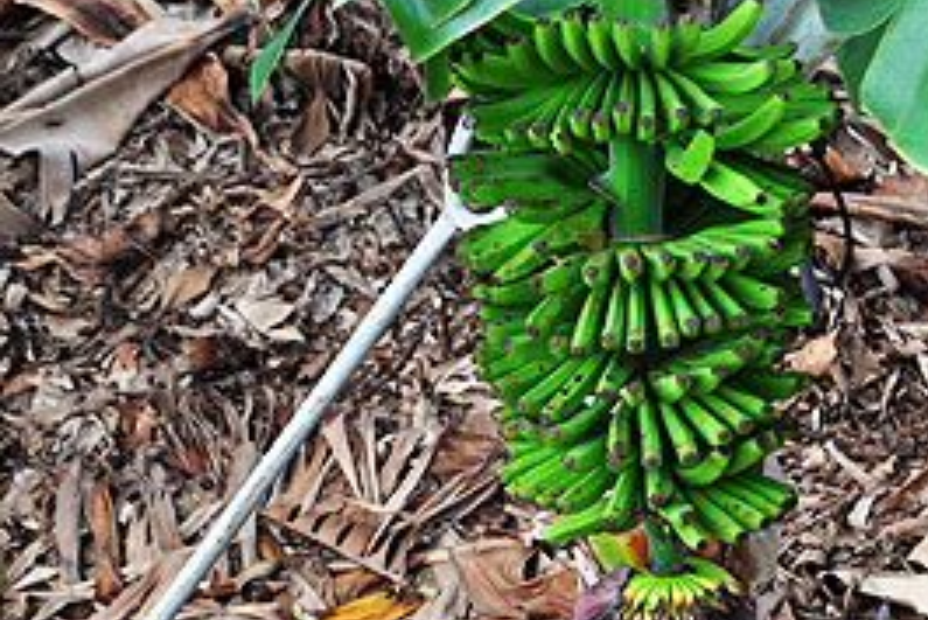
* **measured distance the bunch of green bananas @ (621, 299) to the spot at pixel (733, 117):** 0.20 m
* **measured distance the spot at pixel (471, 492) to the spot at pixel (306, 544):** 0.32 m
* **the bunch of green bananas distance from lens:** 2.15 m
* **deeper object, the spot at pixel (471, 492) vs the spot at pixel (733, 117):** the spot at pixel (471, 492)
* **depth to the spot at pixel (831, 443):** 4.36 m
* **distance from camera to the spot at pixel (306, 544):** 4.33 m
